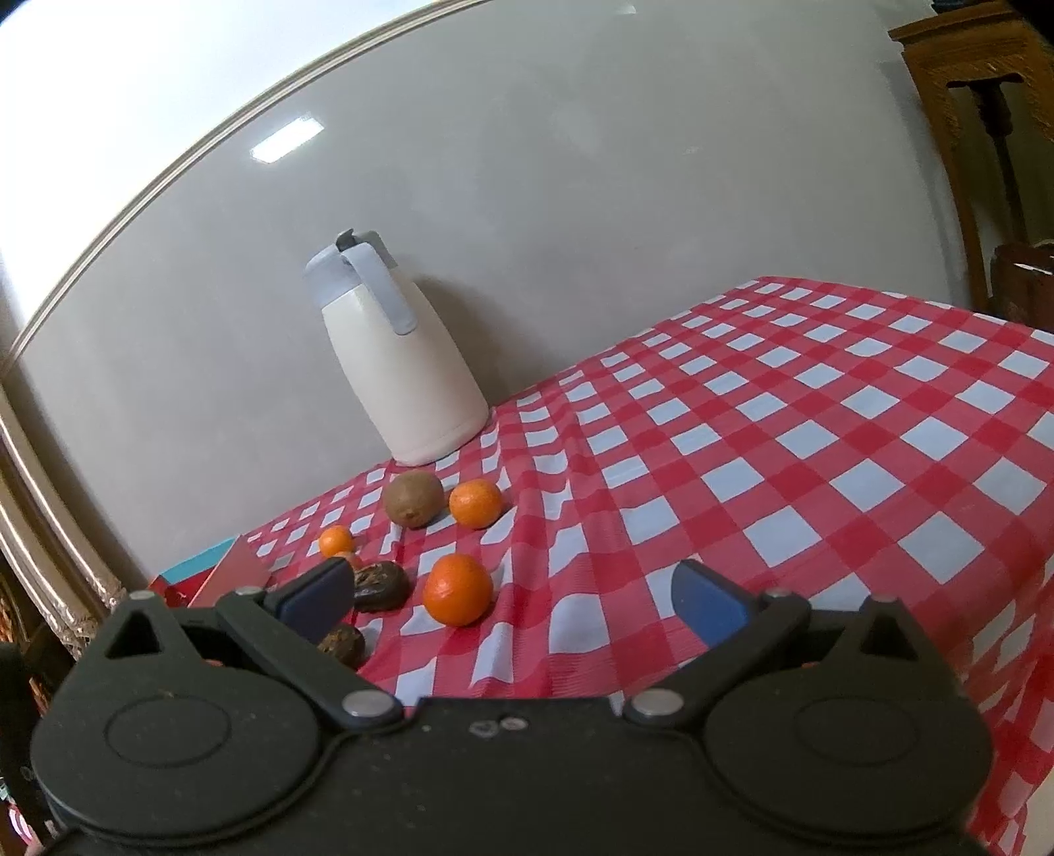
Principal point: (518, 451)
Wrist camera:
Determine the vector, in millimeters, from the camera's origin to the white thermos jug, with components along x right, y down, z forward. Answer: (-113, -81, 487)
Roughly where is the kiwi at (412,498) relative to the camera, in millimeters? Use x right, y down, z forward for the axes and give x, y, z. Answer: (-82, 41, 385)
